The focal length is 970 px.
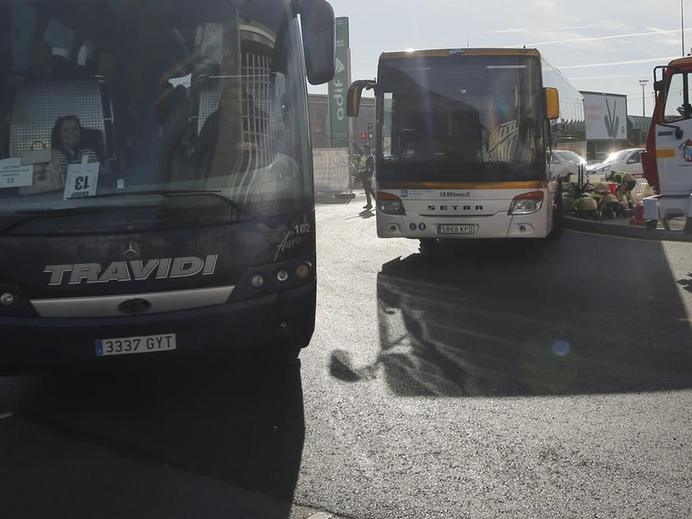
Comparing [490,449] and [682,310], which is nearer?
[490,449]

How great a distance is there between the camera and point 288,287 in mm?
6349

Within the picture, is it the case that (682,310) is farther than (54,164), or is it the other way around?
(682,310)

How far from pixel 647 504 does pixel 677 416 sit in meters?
1.46

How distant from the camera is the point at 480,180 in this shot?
13117 millimetres

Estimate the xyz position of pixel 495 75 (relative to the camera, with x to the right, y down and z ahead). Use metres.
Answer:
(2.06, -2.54, 13.07)

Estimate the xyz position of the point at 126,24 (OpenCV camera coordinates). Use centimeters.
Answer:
(-136, -150, 628)

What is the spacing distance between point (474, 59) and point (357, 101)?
1.72m

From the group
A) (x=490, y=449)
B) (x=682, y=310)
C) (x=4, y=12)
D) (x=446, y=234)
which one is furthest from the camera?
(x=446, y=234)

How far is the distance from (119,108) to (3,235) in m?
1.00

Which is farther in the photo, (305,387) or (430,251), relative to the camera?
(430,251)

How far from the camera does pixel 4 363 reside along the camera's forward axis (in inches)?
245

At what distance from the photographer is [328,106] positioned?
39888 mm

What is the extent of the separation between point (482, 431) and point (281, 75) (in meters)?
2.67

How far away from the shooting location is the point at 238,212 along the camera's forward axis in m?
6.16

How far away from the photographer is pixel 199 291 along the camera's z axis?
240 inches

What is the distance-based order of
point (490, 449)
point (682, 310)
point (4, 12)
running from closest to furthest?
point (490, 449) < point (4, 12) < point (682, 310)

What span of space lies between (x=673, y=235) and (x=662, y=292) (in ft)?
19.4

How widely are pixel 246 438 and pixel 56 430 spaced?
124cm

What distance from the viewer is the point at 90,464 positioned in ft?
18.3

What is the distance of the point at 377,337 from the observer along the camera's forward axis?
8688 millimetres

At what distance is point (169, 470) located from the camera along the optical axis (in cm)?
539

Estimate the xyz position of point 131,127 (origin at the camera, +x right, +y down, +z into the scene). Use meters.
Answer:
(-1.30, -0.83, 6.19)
